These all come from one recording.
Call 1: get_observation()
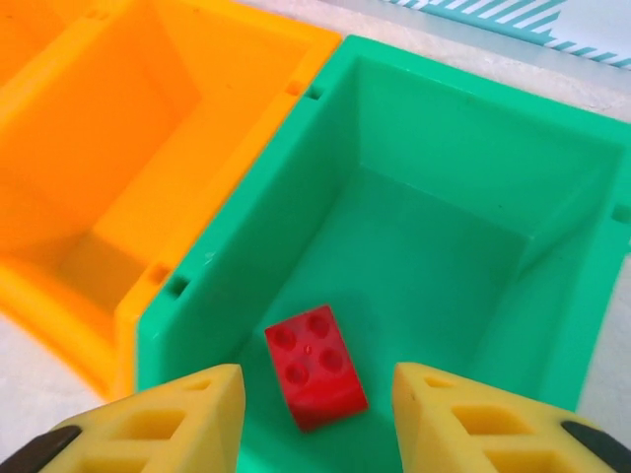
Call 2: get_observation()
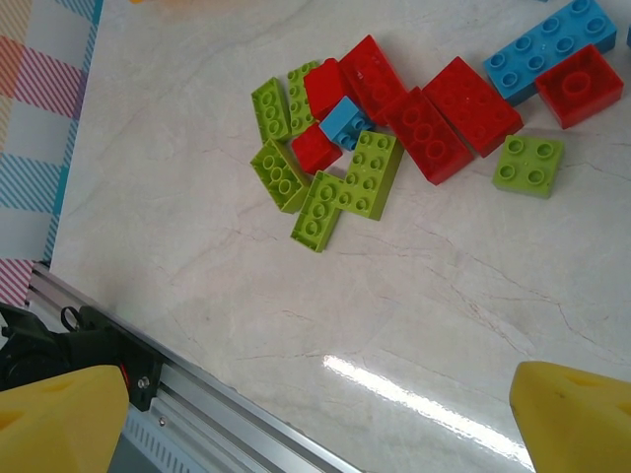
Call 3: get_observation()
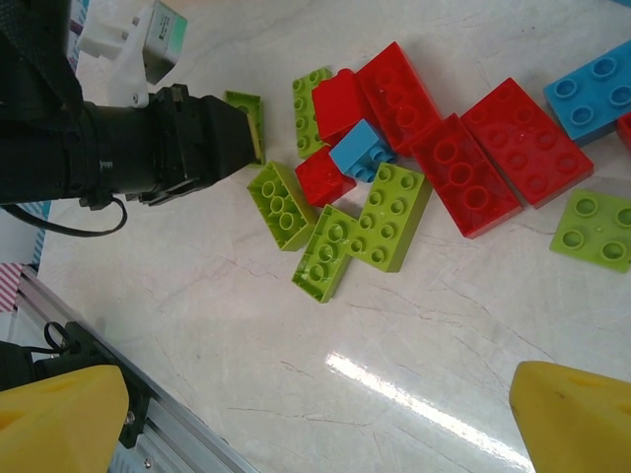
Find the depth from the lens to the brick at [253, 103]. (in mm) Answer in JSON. {"answer_mm": 335}
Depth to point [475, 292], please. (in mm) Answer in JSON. {"answer_mm": 224}
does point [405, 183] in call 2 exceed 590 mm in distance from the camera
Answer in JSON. {"answer": false}
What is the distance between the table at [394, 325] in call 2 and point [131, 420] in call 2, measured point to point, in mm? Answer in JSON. {"answer_mm": 369}
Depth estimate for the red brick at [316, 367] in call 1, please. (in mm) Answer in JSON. {"answer_mm": 165}
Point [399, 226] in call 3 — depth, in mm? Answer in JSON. {"answer_mm": 234}
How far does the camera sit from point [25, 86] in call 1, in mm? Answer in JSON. {"answer_mm": 174}
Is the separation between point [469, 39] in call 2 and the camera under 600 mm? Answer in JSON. {"answer": true}
